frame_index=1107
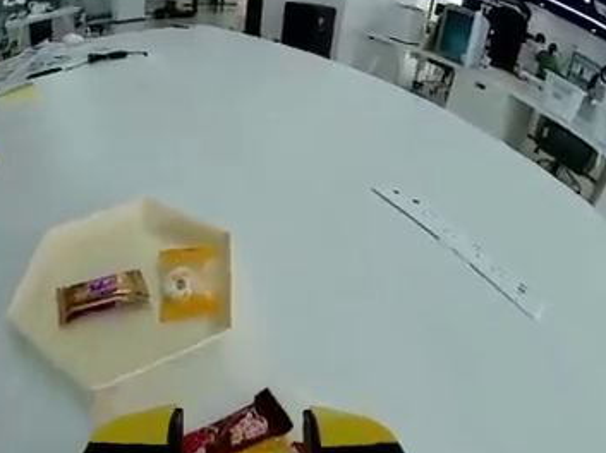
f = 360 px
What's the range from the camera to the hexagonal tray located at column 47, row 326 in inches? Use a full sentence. The distance from the camera to the hexagonal tray located at column 47, row 326 is 9.9 inches.
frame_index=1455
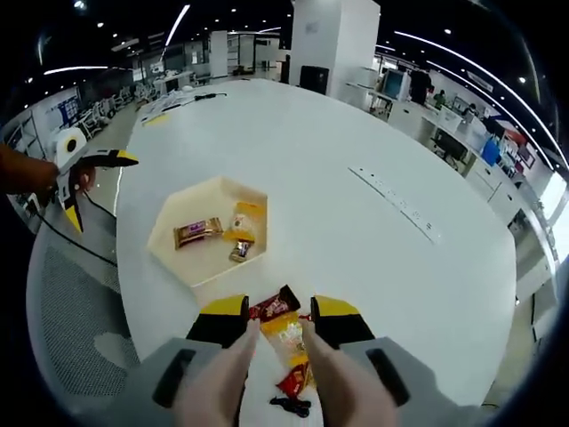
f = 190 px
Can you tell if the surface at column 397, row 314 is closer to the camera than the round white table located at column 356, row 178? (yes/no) yes
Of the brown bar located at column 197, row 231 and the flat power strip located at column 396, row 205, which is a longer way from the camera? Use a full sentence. In terms of distance to the camera, between the brown bar located at column 197, row 231 and the flat power strip located at column 396, row 205 the larger belongs to the flat power strip.
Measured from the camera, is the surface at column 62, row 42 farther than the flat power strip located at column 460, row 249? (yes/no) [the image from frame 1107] yes
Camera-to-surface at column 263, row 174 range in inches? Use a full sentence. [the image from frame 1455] From the lens, the surface at column 263, row 174 is about 16.4 inches away.
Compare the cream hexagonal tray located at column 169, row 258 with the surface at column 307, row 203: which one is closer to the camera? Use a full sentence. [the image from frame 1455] Weighing the cream hexagonal tray located at column 169, row 258 against the surface at column 307, row 203 for camera distance, the nearer is the cream hexagonal tray located at column 169, row 258.
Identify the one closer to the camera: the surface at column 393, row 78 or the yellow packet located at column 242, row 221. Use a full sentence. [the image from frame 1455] Of the surface at column 393, row 78 and the yellow packet located at column 242, row 221, the camera is closer to the yellow packet located at column 242, row 221.
